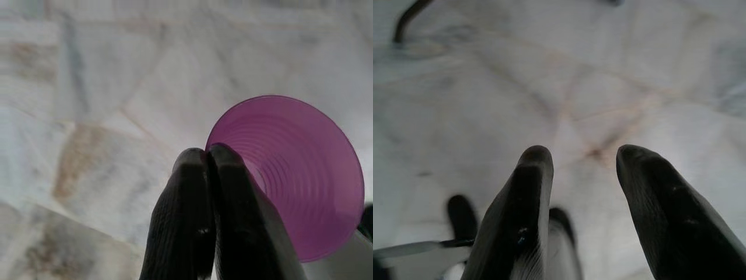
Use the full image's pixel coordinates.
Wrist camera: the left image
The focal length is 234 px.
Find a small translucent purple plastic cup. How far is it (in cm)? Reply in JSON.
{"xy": [297, 175], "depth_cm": 14.9}
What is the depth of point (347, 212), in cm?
11.7
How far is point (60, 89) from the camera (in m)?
0.825
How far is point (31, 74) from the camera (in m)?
0.850
